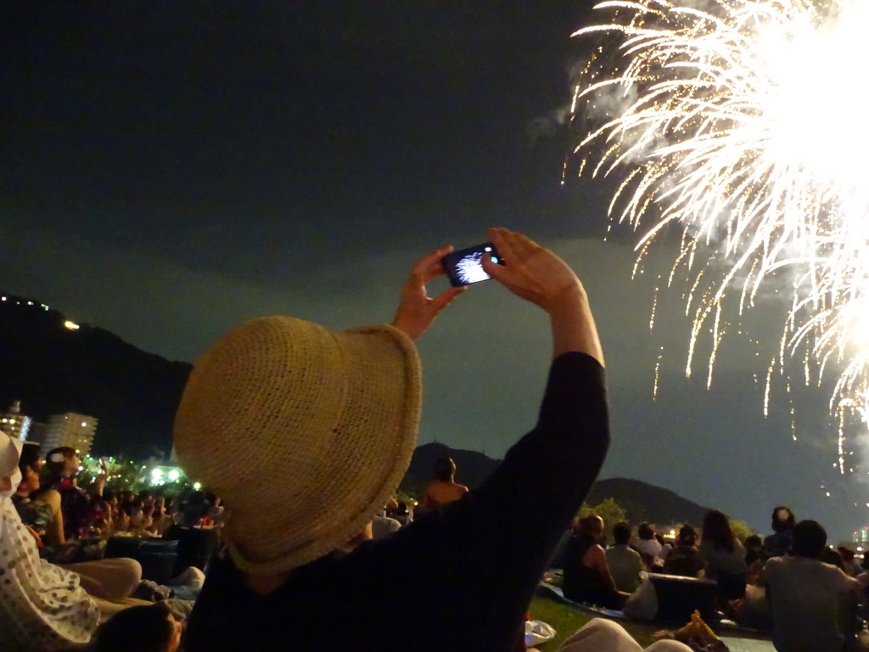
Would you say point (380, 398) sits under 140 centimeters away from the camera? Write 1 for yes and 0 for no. 1
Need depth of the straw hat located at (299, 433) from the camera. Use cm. 99.7 centimeters.
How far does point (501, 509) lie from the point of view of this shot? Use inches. 37.8 inches.
